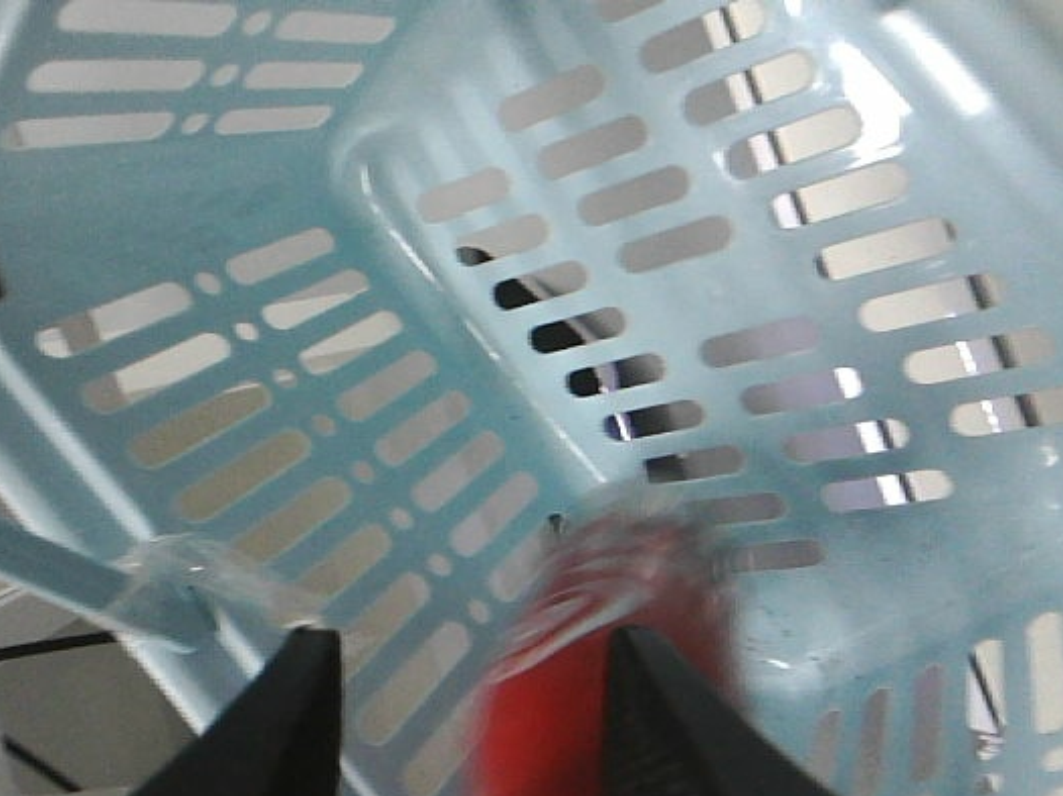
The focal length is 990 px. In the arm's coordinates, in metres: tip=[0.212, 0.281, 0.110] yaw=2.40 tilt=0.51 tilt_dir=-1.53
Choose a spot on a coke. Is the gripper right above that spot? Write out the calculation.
Coke: pixel (564, 768)
Going straight down, the gripper lands at: (627, 600)
Error right in the picture ≈ 0.001 m
Error up in the picture ≈ -0.020 m
Picture right, in the arm's axes = (cos(yaw), sin(yaw)) = (cos(2.40), sin(2.40)) = (-0.737, 0.675)
Picture up, in the arm's axes = (-sin(yaw), cos(yaw)) = (-0.675, -0.737)
Move = error right × picture right + error up × picture up = 0.001 × (-0.737, 0.675) + (-0.020) × (-0.675, -0.737) = (0.013, 0.015) m
Target = tip + move = (0.212, 0.281) + (0.013, 0.015) = (0.225, 0.296) m
Length of the move = √(0.013² + 0.015²) = 0.01985 m
Lined up (within 0.02 m)? 0.01985 < 0.02, so yes
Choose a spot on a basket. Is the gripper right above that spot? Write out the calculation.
Basket: pixel (233, 243)
Going straight down, the gripper lands at: (627, 600)
Error right in the picture ≈ -0.141 m
Error up in the picture ≈ 0.092 m
Picture right, in the arm's axes = (cos(yaw), sin(yaw)) = (cos(2.40), sin(2.40)) = (-0.737, 0.675)
Picture up, in the arm's axes = (-sin(yaw), cos(yaw)) = (-0.675, -0.737)
Move = error right × picture right + error up × picture up = -0.141 × (-0.737, 0.675) + 0.092 × (-0.675, -0.737) = (0.042, -0.163) m
Target = tip + move = (0.212, 0.281) + (0.042, -0.163) = (0.254, 0.118) m
Length of the move = √(0.042² + (-0.163)²) = 0.168 m
Lined up (within 0.02 m)? 0.168 ≥ 0.02, so no
